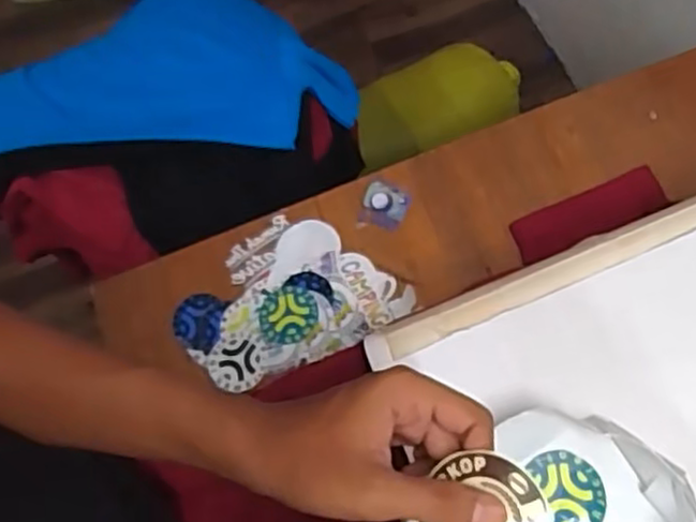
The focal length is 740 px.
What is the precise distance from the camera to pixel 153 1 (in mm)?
1098

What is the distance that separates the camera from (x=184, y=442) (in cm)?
39.2

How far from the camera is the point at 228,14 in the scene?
1094mm

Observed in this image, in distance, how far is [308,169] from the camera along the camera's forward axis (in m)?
1.023

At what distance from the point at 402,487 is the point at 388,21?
1.626 m

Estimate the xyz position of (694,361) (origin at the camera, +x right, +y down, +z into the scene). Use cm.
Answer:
(25.1, 7.2, 53.2)

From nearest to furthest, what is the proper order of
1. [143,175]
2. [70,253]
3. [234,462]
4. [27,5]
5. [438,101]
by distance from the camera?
[234,462] → [143,175] → [70,253] → [438,101] → [27,5]

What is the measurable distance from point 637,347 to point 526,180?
0.896ft

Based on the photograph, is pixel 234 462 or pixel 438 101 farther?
pixel 438 101

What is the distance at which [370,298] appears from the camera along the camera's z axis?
738 millimetres

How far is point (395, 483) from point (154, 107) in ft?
2.527

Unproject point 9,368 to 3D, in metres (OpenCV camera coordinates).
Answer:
(-0.171, 0.053, 0.390)

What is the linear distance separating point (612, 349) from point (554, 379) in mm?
49

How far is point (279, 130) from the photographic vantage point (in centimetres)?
99.7

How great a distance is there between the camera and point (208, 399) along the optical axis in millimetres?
392

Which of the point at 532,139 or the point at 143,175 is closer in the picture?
the point at 532,139

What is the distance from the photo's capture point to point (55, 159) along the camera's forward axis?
3.289 ft

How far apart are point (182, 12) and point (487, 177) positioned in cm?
56.8

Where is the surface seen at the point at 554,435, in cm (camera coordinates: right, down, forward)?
(14.4, 12.0, 51.9)

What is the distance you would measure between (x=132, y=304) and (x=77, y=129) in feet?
1.381

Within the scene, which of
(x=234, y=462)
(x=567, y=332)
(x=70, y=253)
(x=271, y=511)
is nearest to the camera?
(x=234, y=462)

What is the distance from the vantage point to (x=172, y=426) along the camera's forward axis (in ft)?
1.282

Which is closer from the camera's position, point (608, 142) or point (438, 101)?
point (608, 142)
